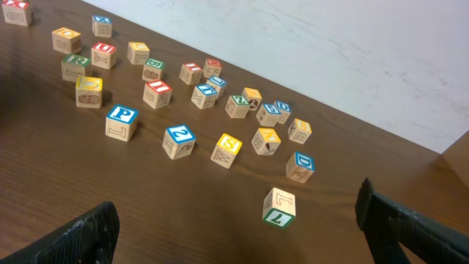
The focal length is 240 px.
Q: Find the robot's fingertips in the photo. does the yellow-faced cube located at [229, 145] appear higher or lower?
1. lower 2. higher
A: 2.
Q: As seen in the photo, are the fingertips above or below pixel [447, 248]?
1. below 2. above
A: 2.
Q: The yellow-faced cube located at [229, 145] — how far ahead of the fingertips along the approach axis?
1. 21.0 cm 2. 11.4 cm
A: 1.
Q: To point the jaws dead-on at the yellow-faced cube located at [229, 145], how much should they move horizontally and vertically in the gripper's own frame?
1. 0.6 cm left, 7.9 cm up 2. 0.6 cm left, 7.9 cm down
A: 2.
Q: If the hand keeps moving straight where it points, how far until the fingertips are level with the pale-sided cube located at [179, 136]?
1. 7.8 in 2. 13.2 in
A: 1.
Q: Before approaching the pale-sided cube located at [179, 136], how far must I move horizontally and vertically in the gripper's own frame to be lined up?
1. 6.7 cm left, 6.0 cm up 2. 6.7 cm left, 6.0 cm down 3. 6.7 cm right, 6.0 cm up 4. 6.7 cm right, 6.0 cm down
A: 2.
